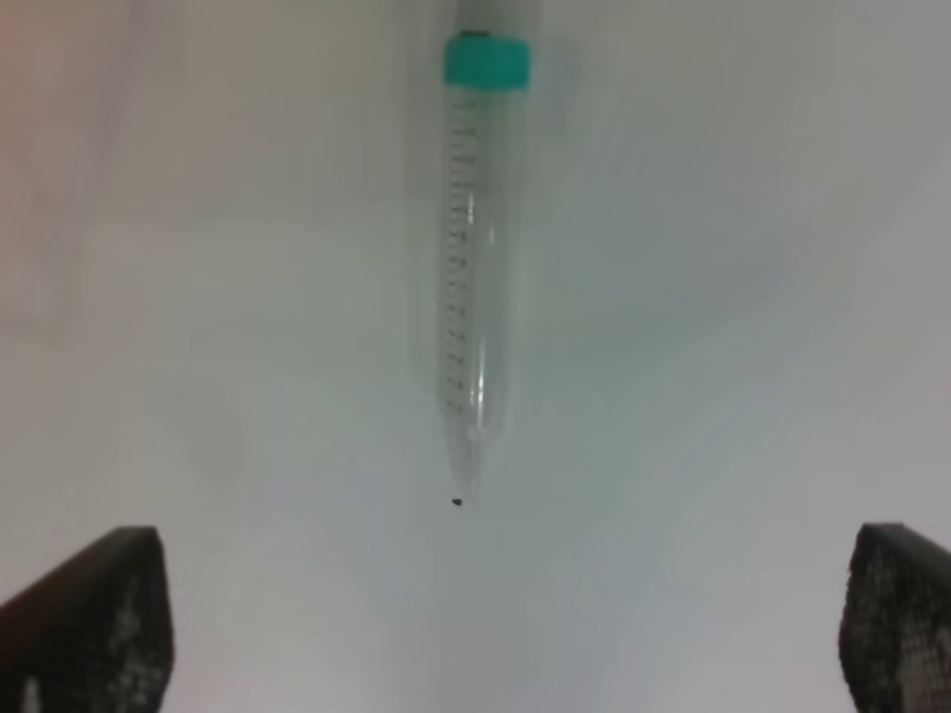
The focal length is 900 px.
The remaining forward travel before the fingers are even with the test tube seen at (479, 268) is 5.2 inches.
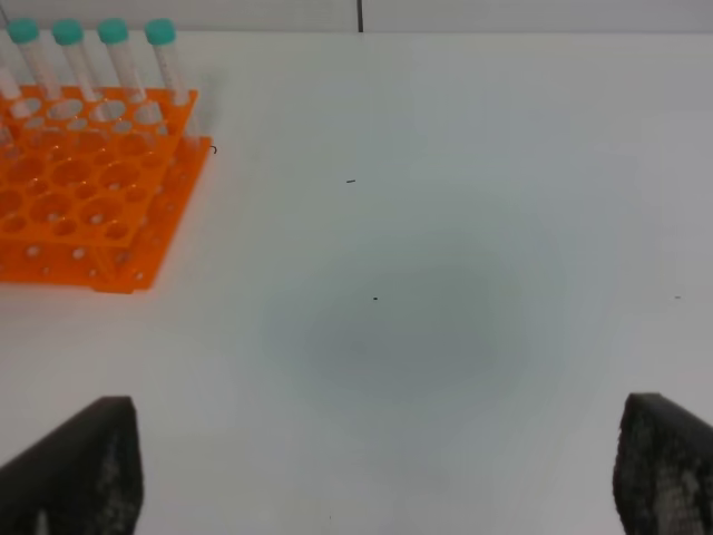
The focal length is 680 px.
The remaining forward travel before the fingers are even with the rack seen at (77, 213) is 13.3 inches.
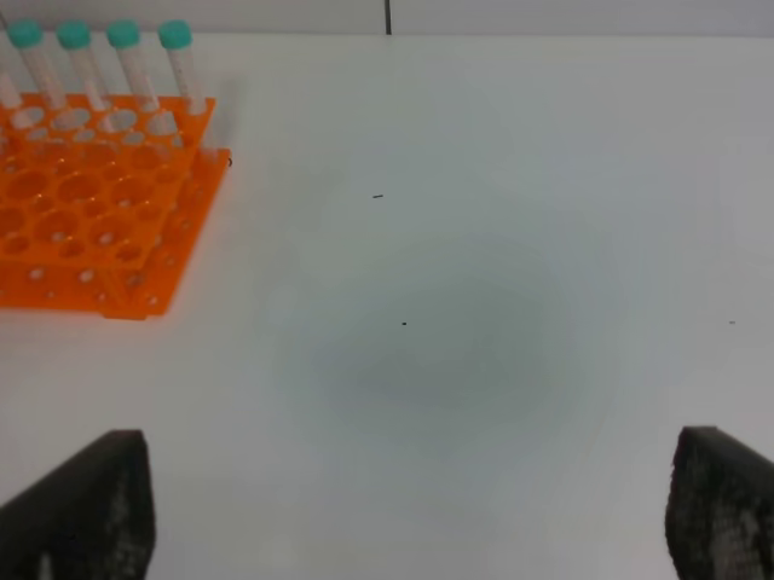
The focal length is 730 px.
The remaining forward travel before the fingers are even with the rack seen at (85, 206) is 14.2 inches.
